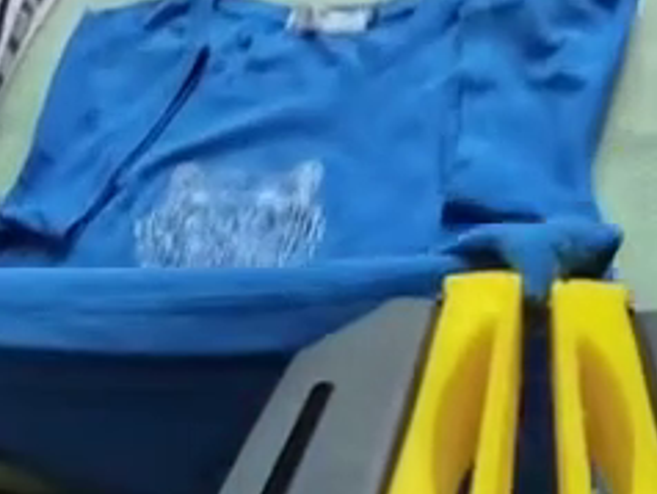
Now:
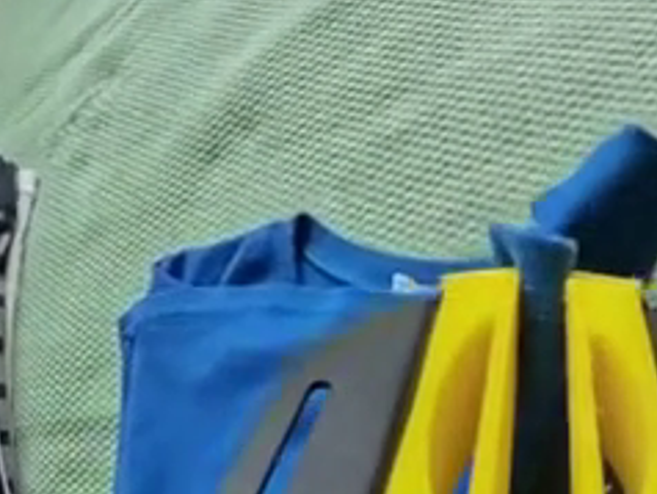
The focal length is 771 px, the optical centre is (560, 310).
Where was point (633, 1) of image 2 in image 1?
out of view
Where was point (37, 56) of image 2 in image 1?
out of view
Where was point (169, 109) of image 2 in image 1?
out of view
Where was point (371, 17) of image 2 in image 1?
out of view
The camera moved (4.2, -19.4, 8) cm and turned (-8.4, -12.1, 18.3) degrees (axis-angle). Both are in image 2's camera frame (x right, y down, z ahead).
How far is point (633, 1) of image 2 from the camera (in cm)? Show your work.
In image 1: out of view, so can't triangulate
Estimated depth ≈ 38.5 cm
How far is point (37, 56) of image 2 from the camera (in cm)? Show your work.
In image 1: out of view, so can't triangulate
Estimated depth ≈ 68.0 cm
